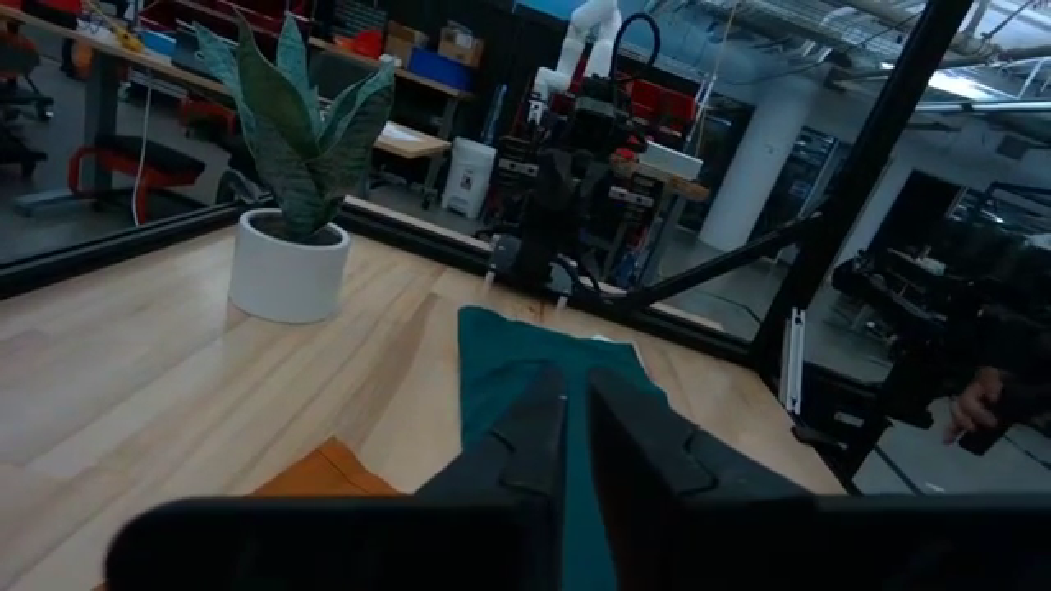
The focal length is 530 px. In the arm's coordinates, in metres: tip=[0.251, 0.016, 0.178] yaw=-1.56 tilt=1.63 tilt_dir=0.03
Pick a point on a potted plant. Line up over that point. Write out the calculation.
Potted plant: pixel (294, 164)
Where the gripper would land: below the image
Gap right in the image ≈ -0.197 m
Gap up in the image ≈ 0.331 m
Image right, in the arm's axes = (cos(yaw), sin(yaw)) = (cos(-1.56), sin(-1.56)) = (0.011, -1.000)
Image up, in the arm's axes = (-sin(yaw), cos(yaw)) = (1.000, 0.011)
Move = gap right · image right + gap up · image up = -0.197 · (0.011, -1.000) + 0.331 · (1.000, 0.011) = (0.329, 0.201) m
Target = tip + move = (0.251, 0.016) + (0.329, 0.201) = (0.580, 0.217) m
Length of the move = √(0.329² + 0.201²) = 0.386 m
Lined up before the move (within 0.02 m)? 0.386 ≥ 0.02, so no
